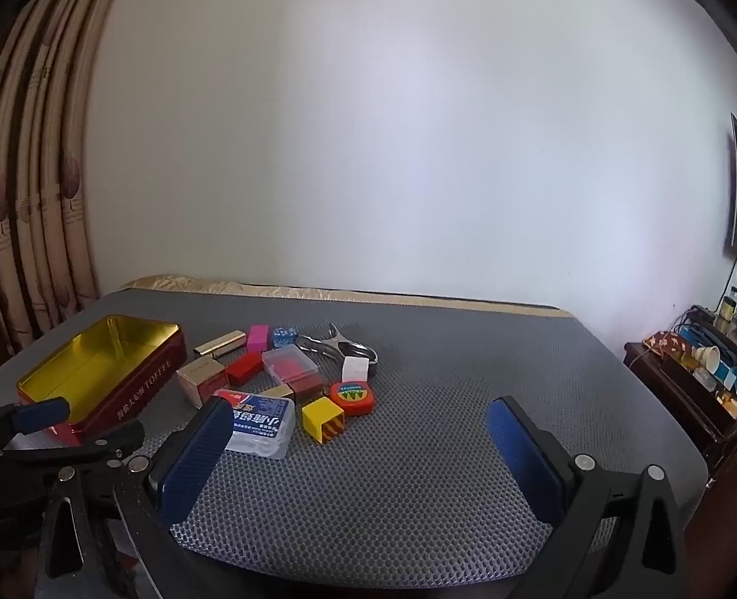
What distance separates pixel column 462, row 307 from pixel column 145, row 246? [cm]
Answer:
That's roughly 83.7 centimetres.
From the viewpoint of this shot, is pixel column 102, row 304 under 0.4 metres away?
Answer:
no
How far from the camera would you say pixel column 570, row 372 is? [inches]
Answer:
Approximately 16.2 inches.
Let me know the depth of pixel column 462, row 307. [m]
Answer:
Close to 0.638 metres.
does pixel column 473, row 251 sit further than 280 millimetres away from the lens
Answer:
yes
